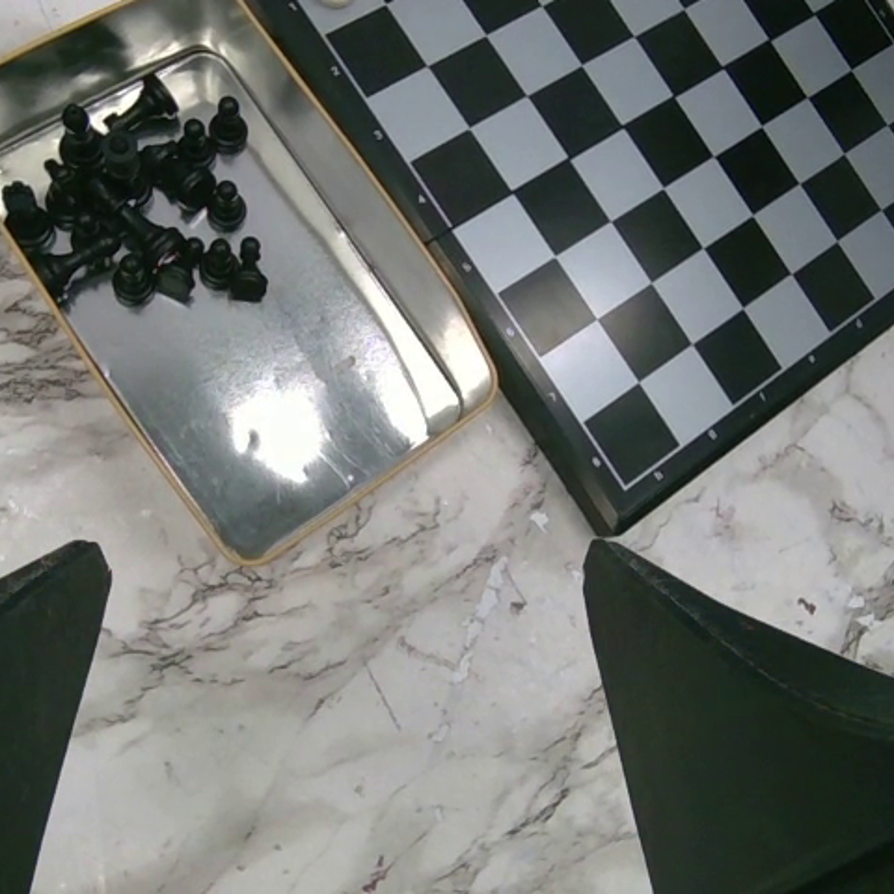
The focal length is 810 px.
Laterally, the black chessmen near (x=228, y=129) lies away from the gripper tips by 5.2 cm to the left.
The camera sees the board near (x=695, y=185) at a depth of 35.7 cm.
In the left-right direction, the board near (x=695, y=185) is displaced from the claw by 14.9 cm to the right.
With the gripper as reference, the grey tray near (x=284, y=395) sits to the left.
The approach-axis offset between the TCP and the black chessmen near (x=228, y=129) is 22.5 cm.
Measured along the approach axis, the fingertips are short of the grey tray near (x=284, y=395) by 14.4 cm.
